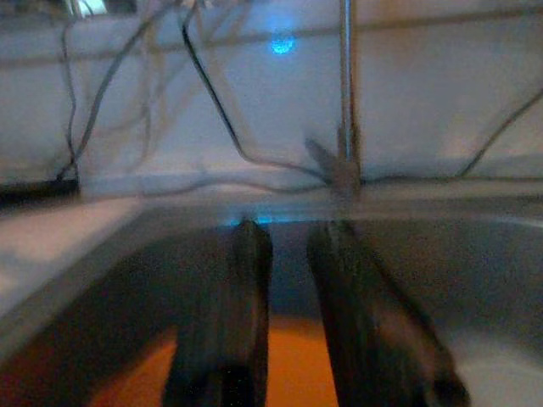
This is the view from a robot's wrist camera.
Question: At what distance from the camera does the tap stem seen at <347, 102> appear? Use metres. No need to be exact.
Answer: 0.39 m.

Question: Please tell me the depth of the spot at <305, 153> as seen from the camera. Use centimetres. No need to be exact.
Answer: 45 cm from the camera.

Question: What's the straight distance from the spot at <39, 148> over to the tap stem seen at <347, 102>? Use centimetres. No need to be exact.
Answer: The distance is about 44 cm.

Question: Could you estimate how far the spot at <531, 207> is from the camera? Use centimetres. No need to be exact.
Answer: I'd say 35 cm.

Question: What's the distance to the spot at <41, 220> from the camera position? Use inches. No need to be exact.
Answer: Close to 17 in.

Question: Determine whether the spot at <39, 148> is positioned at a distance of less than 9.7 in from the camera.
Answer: no

